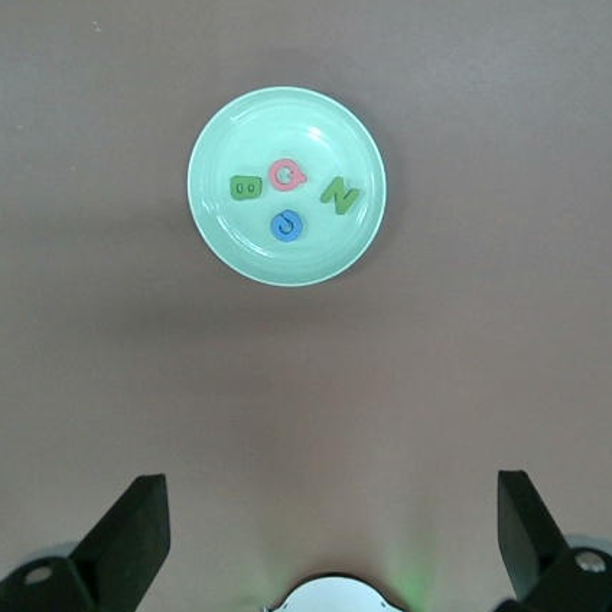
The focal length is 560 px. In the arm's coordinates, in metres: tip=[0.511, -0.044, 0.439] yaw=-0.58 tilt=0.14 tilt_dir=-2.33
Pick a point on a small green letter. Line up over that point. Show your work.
Small green letter: at (335, 189)
Going straight down, the gripper lands at: (365, 232)
Error right in the image ≈ -0.030 m
Error up in the image ≈ 0.042 m
Image right, in the arm's axes = (cos(yaw), sin(yaw)) = (cos(-0.58), sin(-0.58)) = (0.836, -0.548)
Image up, in the arm's axes = (-sin(yaw), cos(yaw)) = (0.548, 0.836)
Move = error right * image right + error up * image up = -0.030 * (0.836, -0.548) + 0.042 * (0.548, 0.836) = (-0.002, 0.052) m
New position = tip + move = (0.511, -0.044) + (-0.002, 0.052) = (0.509, 0.008) m
Distance to move = sqrt((-0.002)^2 + 0.052^2) = 0.052 m
Lined up already (within 0.02 m)? 0.052 >= 0.02, so no
